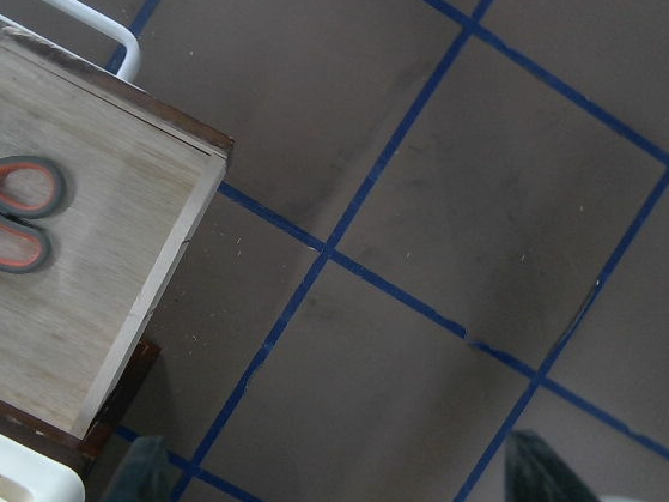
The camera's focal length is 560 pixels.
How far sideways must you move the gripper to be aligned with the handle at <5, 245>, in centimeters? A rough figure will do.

left by 20

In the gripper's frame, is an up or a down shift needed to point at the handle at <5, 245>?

up

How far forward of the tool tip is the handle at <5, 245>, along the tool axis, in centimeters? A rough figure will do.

20

